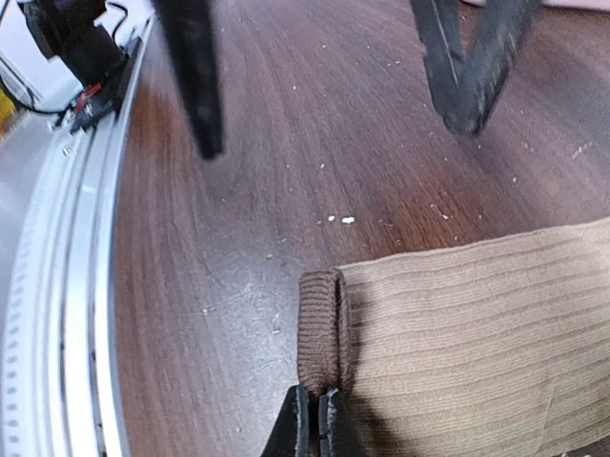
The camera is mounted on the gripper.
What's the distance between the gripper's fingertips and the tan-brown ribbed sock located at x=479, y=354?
5.4 cm, roughly.
